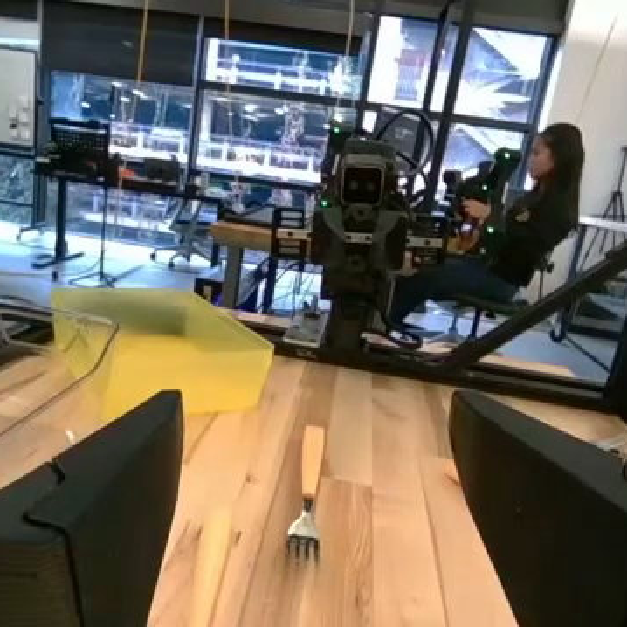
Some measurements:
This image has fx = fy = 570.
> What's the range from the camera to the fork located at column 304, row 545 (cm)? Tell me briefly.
Estimated at 38.6 cm.
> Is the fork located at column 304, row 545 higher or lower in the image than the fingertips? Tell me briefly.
In the image, the fork located at column 304, row 545 appears lower than the fingertips.
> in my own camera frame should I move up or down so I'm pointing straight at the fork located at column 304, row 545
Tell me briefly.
Head down to aim at the fork located at column 304, row 545.
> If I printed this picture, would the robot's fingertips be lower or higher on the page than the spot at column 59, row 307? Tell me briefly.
In the picture, the robot's fingertips appear lower than the spot at column 59, row 307.
